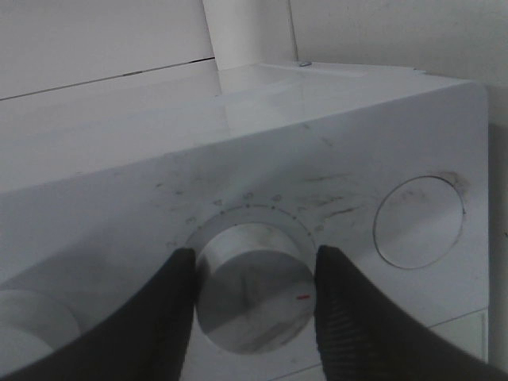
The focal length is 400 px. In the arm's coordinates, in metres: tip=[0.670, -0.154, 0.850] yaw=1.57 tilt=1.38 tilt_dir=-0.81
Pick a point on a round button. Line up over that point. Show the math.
Round button: at (418, 218)
Spot straight below the gripper: (254, 278)
Error right in the picture ≈ -0.007 m (measured parallel to the ground, though from here the point appears right of the landing spot)
Error up in the picture ≈ -0.011 m (measured parallel to the ground, though from here the point appears above the landing spot)
Picture right, in the arm's axes = (cos(yaw), sin(yaw)) = (cos(1.57), sin(1.57)) = (0.001, 1.000)
Picture up, in the arm's axes = (-sin(yaw), cos(yaw)) = (-1.000, 0.001)
Move = error right × picture right + error up × picture up = -0.007 × (0.001, 1.000) + (-0.011) × (-1.000, 0.001) = (0.011, -0.007) m
Goal = tip + move = (0.670, -0.154) + (0.011, -0.007) = (0.681, -0.161) m
Distance to move = √(0.011² + (-0.007)²) = 0.013 m
Already lined up (within 0.02 m)? 0.013 < 0.02, so yes
